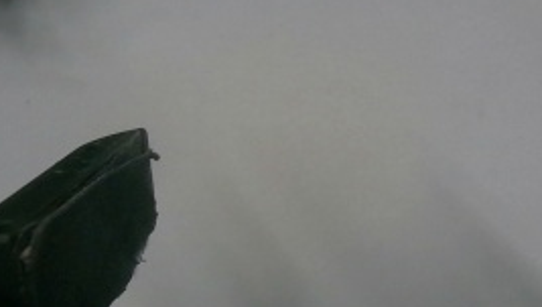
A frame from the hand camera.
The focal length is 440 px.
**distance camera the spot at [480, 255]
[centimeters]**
18 centimeters

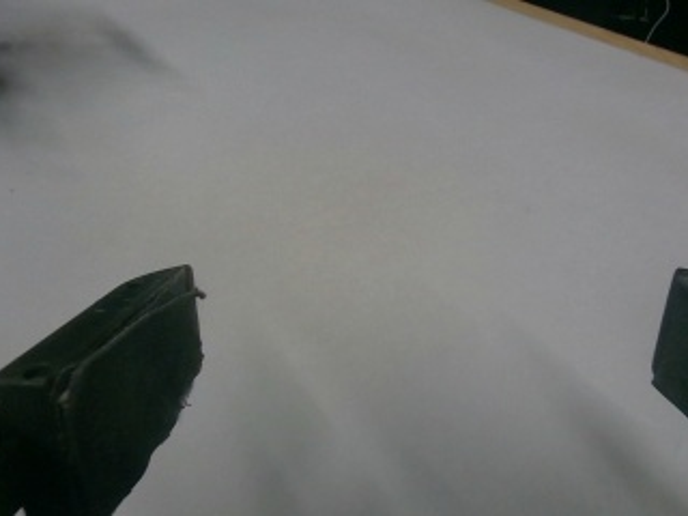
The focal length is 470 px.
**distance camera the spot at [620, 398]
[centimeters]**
15 centimeters

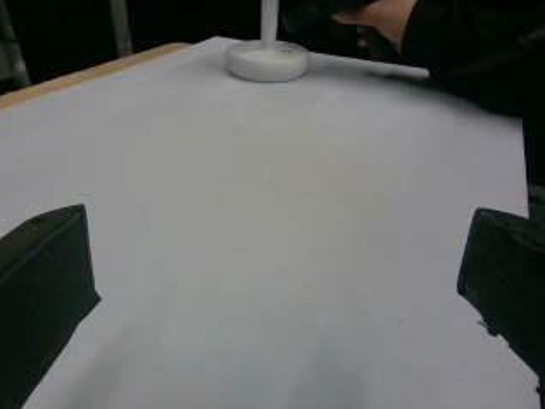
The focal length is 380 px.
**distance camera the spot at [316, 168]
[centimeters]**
33 centimeters

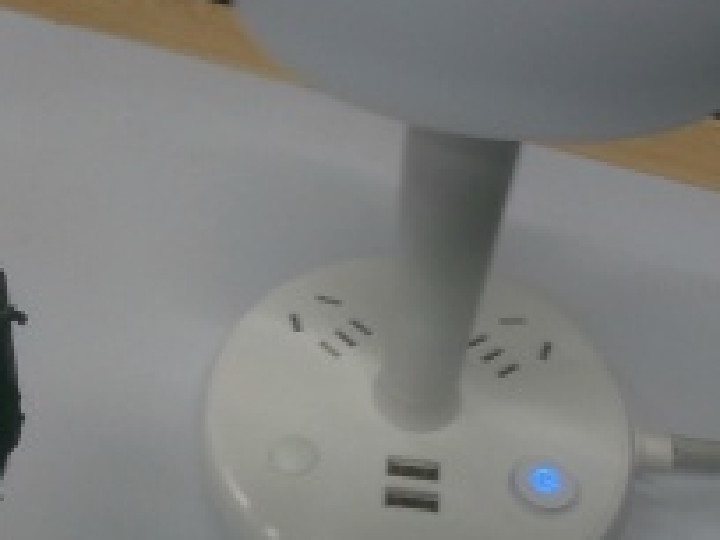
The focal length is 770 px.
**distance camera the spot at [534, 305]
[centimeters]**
25 centimeters

